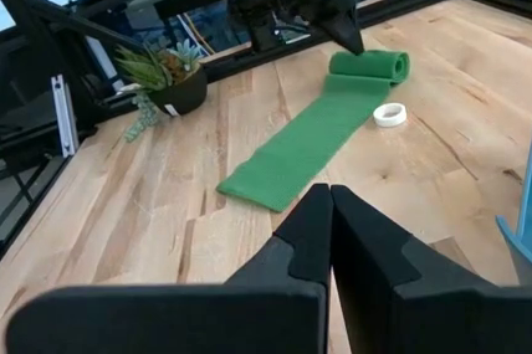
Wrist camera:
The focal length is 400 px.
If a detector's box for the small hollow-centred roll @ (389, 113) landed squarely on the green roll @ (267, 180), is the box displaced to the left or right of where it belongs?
Left.
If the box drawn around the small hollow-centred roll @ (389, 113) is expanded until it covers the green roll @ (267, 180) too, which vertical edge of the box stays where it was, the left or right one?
Right.
